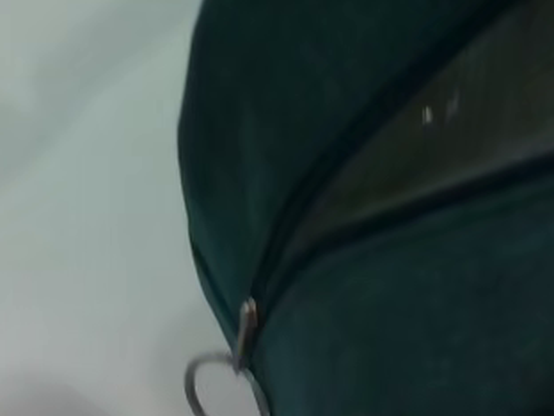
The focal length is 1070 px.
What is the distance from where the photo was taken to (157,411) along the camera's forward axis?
435 mm

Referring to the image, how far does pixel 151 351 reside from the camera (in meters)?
0.459

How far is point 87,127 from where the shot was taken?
0.579 metres

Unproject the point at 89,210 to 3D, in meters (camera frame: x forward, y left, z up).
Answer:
(0.530, 0.093, -0.002)

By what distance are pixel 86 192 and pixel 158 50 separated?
0.118 m

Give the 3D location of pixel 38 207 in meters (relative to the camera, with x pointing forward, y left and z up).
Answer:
(0.540, 0.121, 0.000)

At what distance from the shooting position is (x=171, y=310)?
0.473 m

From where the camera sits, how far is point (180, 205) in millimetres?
520

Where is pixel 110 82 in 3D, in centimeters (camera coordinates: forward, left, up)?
(60.5, 9.5, 7.1)

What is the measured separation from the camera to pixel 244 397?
1.419 ft

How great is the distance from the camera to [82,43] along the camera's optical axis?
2.097 feet

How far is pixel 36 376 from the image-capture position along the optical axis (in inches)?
18.17

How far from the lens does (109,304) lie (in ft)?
1.582

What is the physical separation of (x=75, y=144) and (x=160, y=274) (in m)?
0.117
